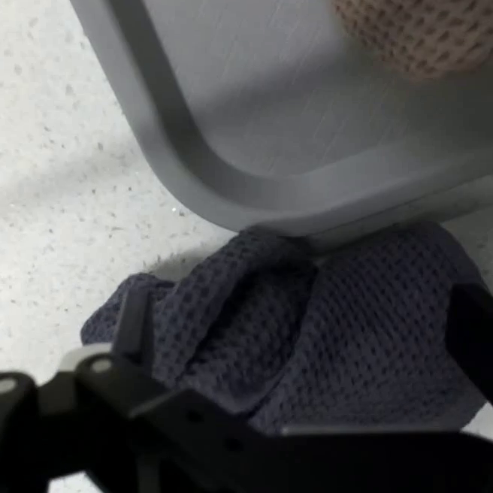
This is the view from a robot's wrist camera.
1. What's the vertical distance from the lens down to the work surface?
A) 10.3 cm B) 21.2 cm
B
